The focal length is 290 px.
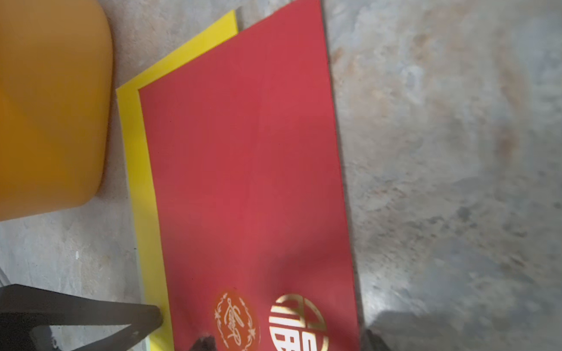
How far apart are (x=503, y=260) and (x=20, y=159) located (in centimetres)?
22.7

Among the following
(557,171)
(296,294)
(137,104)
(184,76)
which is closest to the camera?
(557,171)

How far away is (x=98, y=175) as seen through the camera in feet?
0.70

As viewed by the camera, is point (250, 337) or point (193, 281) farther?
point (193, 281)

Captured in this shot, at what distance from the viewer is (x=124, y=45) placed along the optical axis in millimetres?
189

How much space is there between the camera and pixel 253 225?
4.92 inches

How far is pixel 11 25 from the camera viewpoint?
0.485ft

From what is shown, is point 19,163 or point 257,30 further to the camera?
point 19,163

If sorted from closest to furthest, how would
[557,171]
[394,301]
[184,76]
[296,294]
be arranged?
[557,171] → [394,301] → [296,294] → [184,76]

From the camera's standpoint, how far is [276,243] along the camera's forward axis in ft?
0.39

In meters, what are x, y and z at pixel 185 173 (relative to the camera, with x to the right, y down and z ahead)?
(-0.050, 0.000, 0.155)

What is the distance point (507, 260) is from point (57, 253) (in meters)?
0.38

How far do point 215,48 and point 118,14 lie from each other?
0.335 feet

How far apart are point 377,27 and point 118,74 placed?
0.17m

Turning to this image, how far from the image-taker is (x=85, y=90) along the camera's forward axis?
7.20 inches

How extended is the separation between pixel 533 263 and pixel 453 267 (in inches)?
0.69

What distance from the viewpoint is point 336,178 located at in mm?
99

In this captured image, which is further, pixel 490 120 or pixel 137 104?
pixel 137 104

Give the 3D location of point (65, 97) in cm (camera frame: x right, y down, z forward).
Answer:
(-12.7, -4.3, 17.5)

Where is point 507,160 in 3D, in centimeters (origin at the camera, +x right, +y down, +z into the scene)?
(5.6, -0.3, 7.1)

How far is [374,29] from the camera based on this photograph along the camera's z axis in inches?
3.52

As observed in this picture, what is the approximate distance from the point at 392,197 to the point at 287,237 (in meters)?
0.04

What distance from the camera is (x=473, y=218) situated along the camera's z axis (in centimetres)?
7.6
